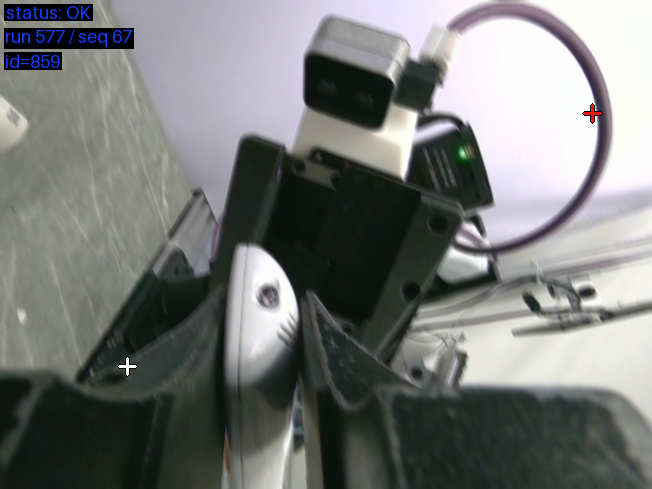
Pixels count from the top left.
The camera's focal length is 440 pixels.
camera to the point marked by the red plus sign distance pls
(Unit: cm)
76.4 centimeters.
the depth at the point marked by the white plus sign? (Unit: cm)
8.0 centimeters.
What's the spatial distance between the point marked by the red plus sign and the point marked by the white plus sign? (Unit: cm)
86.7 centimeters.
